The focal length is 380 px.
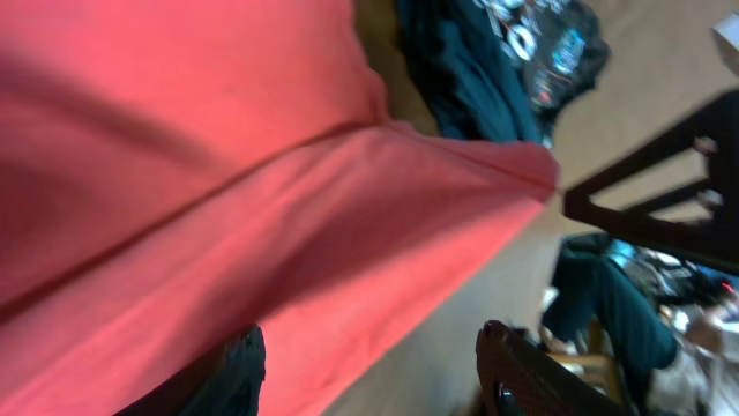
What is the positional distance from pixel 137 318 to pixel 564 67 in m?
0.459

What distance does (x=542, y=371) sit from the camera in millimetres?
66

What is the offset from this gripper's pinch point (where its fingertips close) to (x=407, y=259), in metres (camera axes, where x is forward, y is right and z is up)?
(0.079, 0.017, 0.010)

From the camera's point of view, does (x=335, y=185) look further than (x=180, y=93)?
Yes

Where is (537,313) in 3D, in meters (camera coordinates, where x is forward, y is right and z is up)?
(0.489, 0.216, -0.137)

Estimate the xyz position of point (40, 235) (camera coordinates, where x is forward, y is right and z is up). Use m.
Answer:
(0.123, -0.110, -0.009)

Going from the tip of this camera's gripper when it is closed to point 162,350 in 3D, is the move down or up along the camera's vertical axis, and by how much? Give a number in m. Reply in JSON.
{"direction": "down", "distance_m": 0.022}

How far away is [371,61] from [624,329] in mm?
1590

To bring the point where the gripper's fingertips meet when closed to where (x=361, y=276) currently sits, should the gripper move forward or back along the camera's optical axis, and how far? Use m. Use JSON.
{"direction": "forward", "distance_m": 0.074}

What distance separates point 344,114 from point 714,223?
0.656 feet

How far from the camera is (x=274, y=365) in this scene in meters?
0.161

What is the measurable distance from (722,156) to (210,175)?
0.681 ft

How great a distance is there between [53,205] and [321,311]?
0.345ft

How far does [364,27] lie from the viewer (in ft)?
0.961

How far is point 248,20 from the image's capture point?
0.206 m

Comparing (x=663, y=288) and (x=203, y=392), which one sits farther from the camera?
(x=663, y=288)

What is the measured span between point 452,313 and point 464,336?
0.028m

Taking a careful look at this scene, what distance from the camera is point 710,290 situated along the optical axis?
5.492 feet

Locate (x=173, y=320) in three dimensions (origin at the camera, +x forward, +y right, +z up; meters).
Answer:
(0.150, -0.080, -0.045)

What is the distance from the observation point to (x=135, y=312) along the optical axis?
0.140m

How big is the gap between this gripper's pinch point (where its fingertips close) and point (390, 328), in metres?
0.084

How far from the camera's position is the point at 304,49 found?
0.236 metres

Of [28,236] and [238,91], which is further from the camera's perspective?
[238,91]

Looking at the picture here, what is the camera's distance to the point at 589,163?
62.6cm

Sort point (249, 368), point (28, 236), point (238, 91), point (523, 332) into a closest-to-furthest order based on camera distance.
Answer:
point (249, 368), point (28, 236), point (238, 91), point (523, 332)

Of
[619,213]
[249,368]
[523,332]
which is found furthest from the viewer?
[523,332]

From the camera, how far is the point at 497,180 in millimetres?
200
